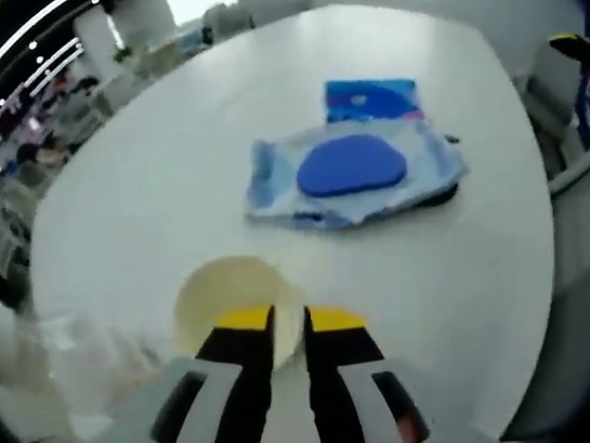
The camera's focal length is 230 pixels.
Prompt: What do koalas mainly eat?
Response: Eucalyptus leaves

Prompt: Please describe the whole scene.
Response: A gripper with yellow-tipped fingers reaches over a large white table towards a pale round object. Further back on the table lies a light blue pack with a darker blue oval lid, next to a smaller blue item. The room behind is bright and blurry, with strip lights and clutter on the left.

Prompt: Which one's nearer, the spot at (204, 230) or the cream paper cup @ (217, 297)?
Response: the cream paper cup @ (217, 297)

Prompt: How much is the distance from the spot at (204, 230) to the small blue packet @ (368, 96)?
Response: roughly 27.0 cm

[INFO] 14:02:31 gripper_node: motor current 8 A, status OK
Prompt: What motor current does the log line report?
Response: 8 A

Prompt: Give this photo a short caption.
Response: Robot gripper working over a white table

Prompt: how far apart the white table @ (200, 151) and the blue oval lid @ (352, 170)
Response: roughly 22.8 cm

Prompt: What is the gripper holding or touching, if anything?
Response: It seems to have a pale, cream-coloured round object, possibly a cup, at its fingertips, though blur makes the contact hard to confirm.

